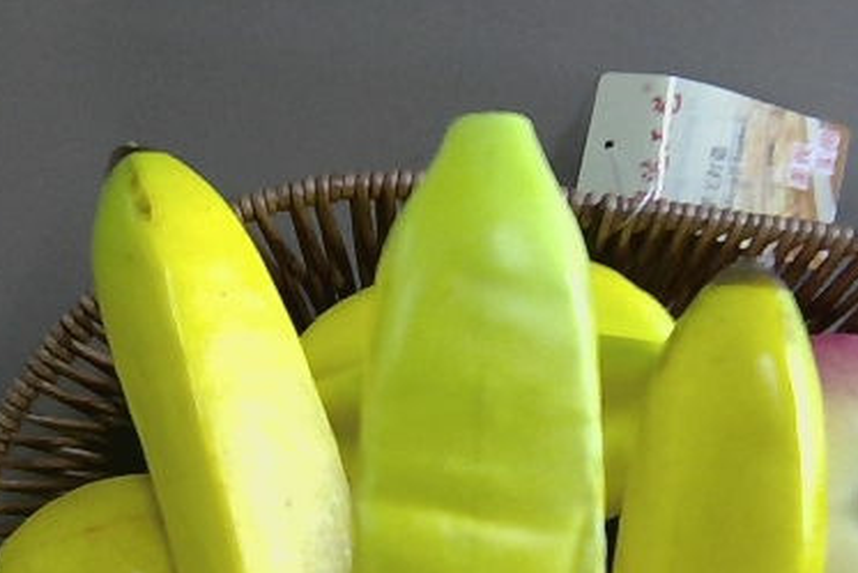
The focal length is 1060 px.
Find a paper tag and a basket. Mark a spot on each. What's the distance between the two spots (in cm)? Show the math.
Paper tag: pixel (670, 136), depth ≈ 29.2 cm
Basket: pixel (58, 436), depth ≈ 27.7 cm
Difference across the image ≈ 18.3 cm
Depth difference = 29.2 - 27.7 = 1.5 cm
Straight-line distance = √(difference across the image² + depth difference²) = √(18.3² + 1.5²) = 18.4 cm
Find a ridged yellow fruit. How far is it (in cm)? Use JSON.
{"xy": [723, 539], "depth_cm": 20.2}
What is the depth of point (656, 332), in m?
0.249
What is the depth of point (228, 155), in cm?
30.3
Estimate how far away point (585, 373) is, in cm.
12.7
